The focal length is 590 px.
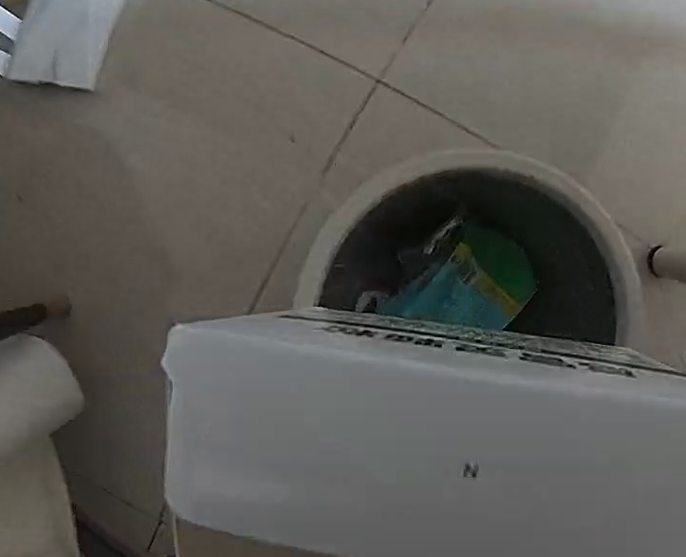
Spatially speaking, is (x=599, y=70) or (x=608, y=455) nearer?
(x=608, y=455)

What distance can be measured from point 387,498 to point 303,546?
11 millimetres

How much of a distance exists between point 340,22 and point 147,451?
0.57 metres

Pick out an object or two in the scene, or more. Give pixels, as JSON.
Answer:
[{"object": "green box", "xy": [476, 278]}, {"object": "round white trash bin", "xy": [620, 245]}]

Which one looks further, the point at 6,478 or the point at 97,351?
the point at 97,351

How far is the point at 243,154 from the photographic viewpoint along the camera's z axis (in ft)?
2.23

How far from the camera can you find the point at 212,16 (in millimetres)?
679

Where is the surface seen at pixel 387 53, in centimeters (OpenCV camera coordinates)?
(4.4, -26.7, 65.9)

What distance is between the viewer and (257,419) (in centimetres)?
6.2

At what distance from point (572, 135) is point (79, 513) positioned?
2.634ft

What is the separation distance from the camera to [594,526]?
0.177 feet

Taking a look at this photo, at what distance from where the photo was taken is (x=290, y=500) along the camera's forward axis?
60 mm

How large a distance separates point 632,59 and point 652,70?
2.9 cm

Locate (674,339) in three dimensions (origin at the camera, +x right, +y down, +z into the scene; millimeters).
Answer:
(409, 71, 644)

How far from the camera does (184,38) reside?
0.68m

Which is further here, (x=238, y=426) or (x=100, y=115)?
(x=100, y=115)

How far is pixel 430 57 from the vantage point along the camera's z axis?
0.65 meters

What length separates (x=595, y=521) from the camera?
5.4 cm
